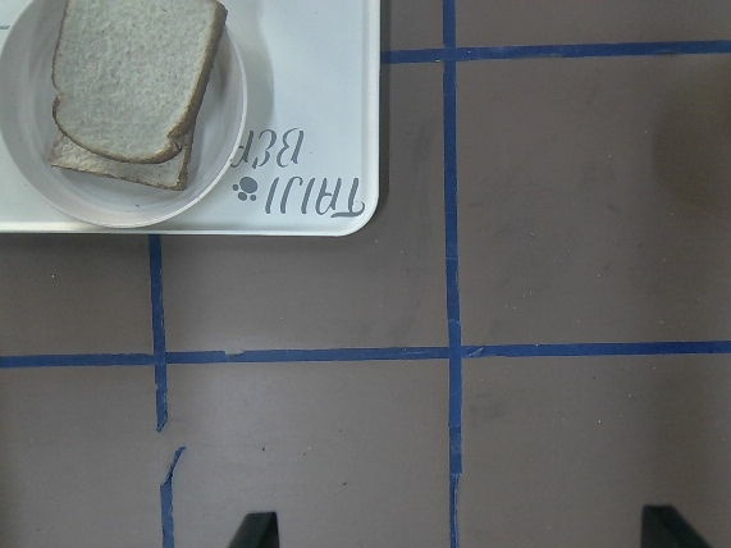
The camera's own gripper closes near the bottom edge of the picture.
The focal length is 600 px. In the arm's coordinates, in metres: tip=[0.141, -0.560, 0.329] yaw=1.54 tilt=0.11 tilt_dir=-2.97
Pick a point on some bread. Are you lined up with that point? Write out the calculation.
Bread: pixel (132, 58)
Where the gripper would land: (438, 376)
Error right in the image ~ -0.219 m
Error up in the image ~ 0.245 m
Image right, in the arm's axes = (cos(yaw), sin(yaw)) = (cos(1.54), sin(1.54)) = (0.031, 1.000)
Image up, in the arm's axes = (-sin(yaw), cos(yaw)) = (-1.000, 0.031)
Move = error right * image right + error up * image up = -0.219 * (0.031, 1.000) + 0.245 * (-1.000, 0.031) = (-0.252, -0.211) m
Target = tip + move = (0.141, -0.560) + (-0.252, -0.211) = (-0.111, -0.771) m
Length of the move = sqrt((-0.252)**2 + (-0.211)**2) = 0.329 m
Lined up (within 0.02 m)? 0.329 >= 0.02, so no
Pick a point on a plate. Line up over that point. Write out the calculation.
Plate: pixel (104, 201)
Where the gripper would land: (438, 376)
Error right in the image ~ -0.271 m
Error up in the image ~ 0.152 m
Image right, in the arm's axes = (cos(yaw), sin(yaw)) = (cos(1.54), sin(1.54)) = (0.031, 1.000)
Image up, in the arm's axes = (-sin(yaw), cos(yaw)) = (-1.000, 0.031)
Move = error right * image right + error up * image up = -0.271 * (0.031, 1.000) + 0.152 * (-1.000, 0.031) = (-0.160, -0.266) m
Target = tip + move = (0.141, -0.560) + (-0.160, -0.266) = (-0.019, -0.826) m
Length of the move = sqrt((-0.160)**2 + (-0.266)**2) = 0.310 m
Already lined up (within 0.02 m)? 0.310 >= 0.02, so no
